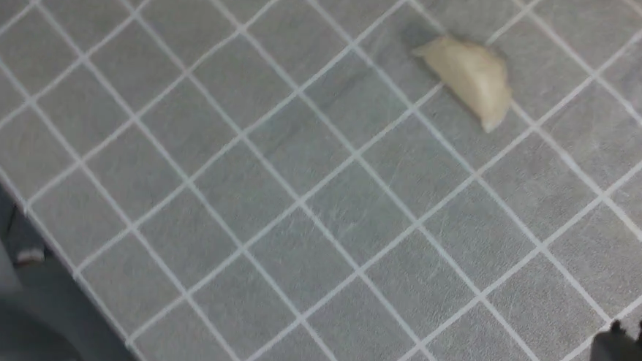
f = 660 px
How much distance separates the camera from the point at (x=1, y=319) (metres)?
0.575 metres
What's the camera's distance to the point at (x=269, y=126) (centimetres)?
36.1 centimetres
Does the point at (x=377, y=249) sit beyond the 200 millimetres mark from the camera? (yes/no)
Yes
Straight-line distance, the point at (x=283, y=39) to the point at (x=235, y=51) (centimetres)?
2.8 centimetres
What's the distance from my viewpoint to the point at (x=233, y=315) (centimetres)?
34.9 centimetres
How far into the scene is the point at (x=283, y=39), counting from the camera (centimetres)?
37.1 centimetres
